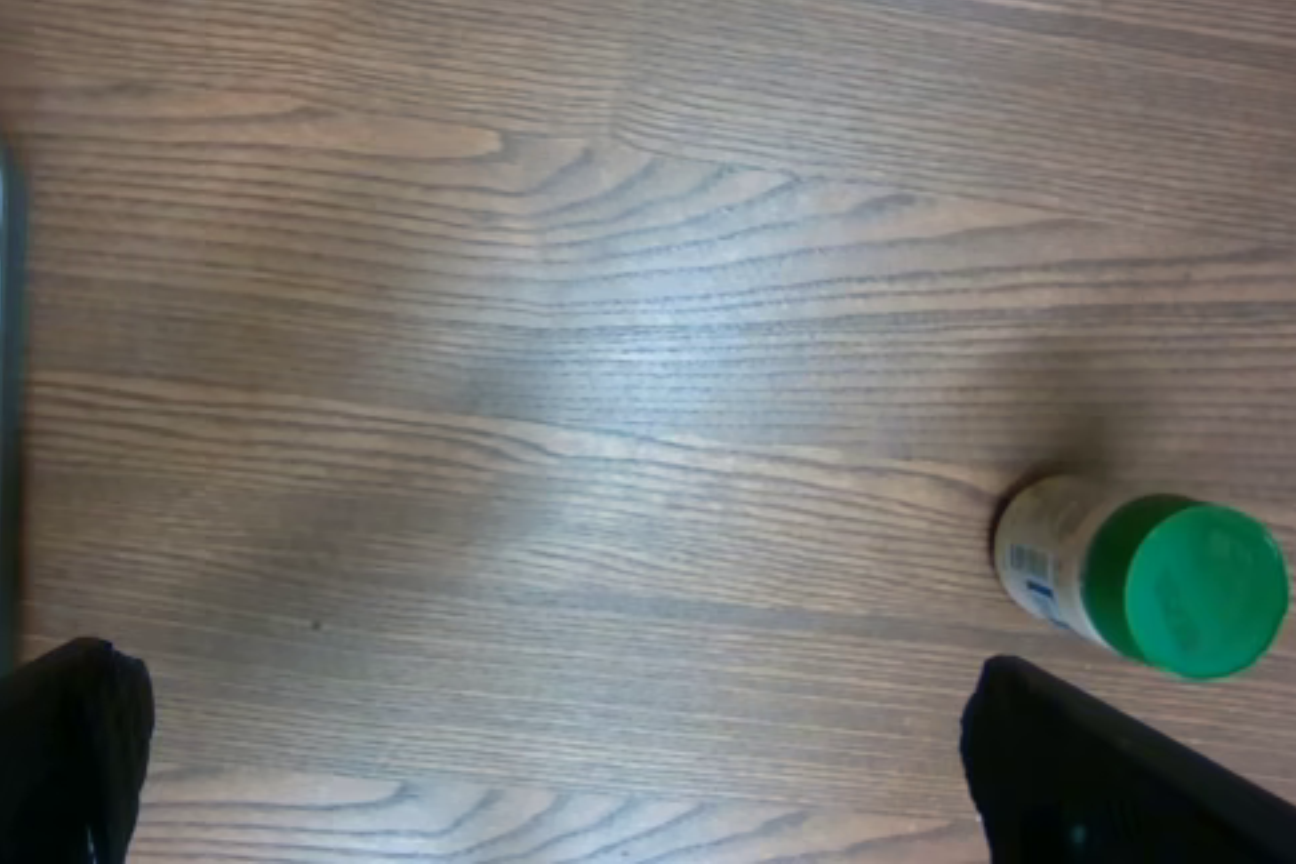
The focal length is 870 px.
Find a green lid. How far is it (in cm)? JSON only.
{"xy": [1182, 561], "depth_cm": 29.1}
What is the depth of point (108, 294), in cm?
35.7
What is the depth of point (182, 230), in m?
0.359
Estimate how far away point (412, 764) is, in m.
0.375
